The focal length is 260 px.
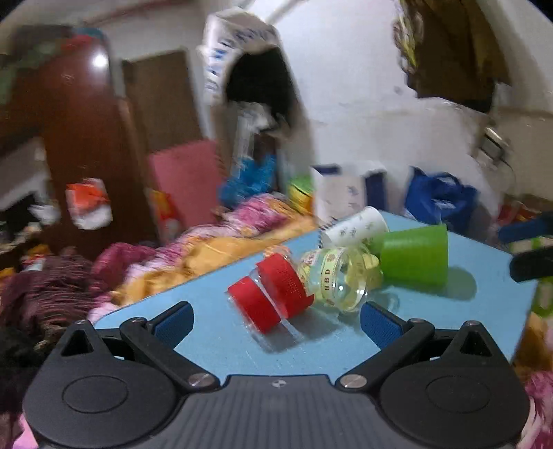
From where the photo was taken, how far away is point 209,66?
1.02 m

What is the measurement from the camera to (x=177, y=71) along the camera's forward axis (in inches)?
88.29

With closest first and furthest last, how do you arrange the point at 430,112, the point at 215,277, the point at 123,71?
the point at 215,277
the point at 430,112
the point at 123,71

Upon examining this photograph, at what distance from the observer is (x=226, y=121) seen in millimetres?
2456

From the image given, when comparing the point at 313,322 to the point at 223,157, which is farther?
the point at 223,157

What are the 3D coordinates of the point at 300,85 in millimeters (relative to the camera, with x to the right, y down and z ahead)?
(127, -863, 1187)

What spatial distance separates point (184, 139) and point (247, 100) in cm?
166.9

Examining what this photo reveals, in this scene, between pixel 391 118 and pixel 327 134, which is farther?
pixel 327 134

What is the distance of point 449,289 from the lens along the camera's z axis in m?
0.27

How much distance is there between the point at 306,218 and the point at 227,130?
1.83 meters

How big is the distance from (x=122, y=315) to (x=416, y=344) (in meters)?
0.38

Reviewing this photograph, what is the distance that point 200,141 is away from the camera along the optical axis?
2567 mm

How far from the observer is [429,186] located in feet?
2.31

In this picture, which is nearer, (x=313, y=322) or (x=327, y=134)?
(x=313, y=322)

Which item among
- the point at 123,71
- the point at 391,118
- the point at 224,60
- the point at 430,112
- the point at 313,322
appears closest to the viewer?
the point at 313,322

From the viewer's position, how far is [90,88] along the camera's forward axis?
1509 mm

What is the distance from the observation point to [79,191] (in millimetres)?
1732

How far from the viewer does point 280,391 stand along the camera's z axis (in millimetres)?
57

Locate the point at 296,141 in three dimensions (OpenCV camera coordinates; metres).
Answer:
(0.117, -0.623, 1.432)

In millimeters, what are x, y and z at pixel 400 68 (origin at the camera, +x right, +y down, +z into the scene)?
(429, -619, 662)

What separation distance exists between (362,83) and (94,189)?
215.3cm

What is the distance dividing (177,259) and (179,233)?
147.0cm

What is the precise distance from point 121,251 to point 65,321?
18.51 inches
